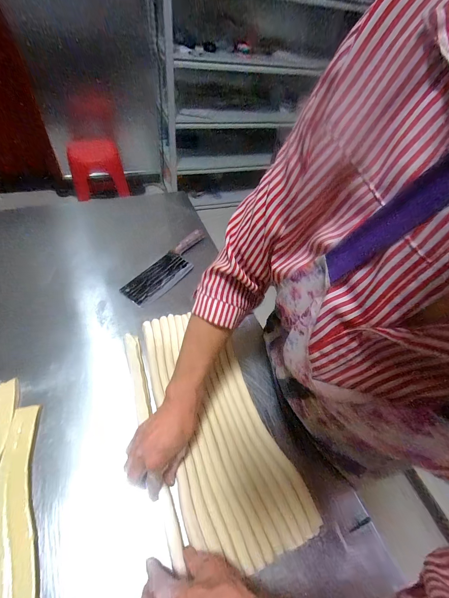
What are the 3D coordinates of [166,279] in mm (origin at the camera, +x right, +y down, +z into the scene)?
(-145, -47, 649)

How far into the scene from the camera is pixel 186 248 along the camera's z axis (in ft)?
2.346

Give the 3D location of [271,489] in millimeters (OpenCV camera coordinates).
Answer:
(71, 292, 400)

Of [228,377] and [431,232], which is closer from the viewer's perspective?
[431,232]

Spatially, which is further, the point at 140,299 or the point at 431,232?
the point at 140,299

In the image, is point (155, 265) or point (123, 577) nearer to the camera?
point (123, 577)

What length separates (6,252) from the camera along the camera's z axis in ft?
2.227

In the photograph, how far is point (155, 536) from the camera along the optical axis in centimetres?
36.3

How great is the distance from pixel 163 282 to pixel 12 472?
0.425 metres

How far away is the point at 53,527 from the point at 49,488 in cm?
4.8

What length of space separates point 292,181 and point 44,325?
559 mm

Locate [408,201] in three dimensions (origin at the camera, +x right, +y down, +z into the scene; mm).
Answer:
(121, -64, 173)

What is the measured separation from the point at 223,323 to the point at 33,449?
36.2cm

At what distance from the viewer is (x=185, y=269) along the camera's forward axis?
0.675 m

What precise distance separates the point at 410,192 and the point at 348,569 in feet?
1.581

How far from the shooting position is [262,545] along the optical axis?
0.349 meters

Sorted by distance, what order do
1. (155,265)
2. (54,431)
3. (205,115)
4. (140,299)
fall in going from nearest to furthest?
(205,115), (54,431), (140,299), (155,265)

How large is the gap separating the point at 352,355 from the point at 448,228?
0.384 ft

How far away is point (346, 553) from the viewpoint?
14.58 inches

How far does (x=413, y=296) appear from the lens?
0.600 feet

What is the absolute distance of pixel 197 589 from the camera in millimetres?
266

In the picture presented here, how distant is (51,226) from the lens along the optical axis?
0.717m

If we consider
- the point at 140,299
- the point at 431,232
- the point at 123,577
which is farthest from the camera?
the point at 140,299
